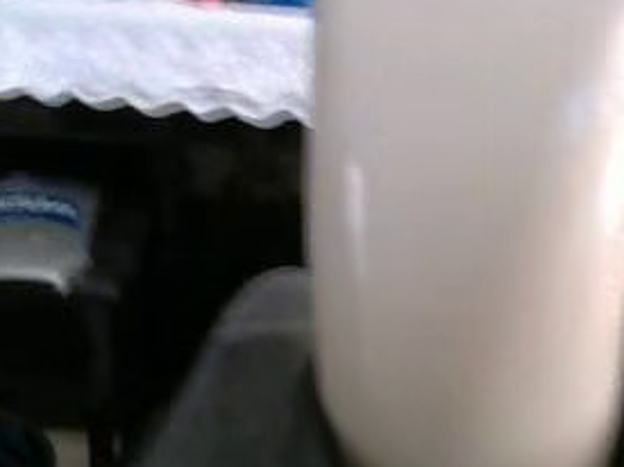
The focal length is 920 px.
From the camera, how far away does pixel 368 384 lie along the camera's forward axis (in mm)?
61

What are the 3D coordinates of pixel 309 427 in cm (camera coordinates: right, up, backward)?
(0.0, -1.3, -6.1)

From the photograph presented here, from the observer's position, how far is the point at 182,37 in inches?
40.28

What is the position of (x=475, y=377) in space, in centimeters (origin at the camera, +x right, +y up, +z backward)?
(1.1, -0.9, -5.8)

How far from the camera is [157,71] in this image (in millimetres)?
1030

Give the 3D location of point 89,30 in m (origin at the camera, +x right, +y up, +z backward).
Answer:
(-0.238, 0.219, -1.015)

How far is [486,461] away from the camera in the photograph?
5.9 cm

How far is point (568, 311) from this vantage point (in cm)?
5.7

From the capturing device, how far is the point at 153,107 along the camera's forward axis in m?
1.045

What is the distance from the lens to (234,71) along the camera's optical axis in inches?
40.69

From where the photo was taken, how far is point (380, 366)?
0.060 meters

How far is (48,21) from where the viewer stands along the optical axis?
3.314ft
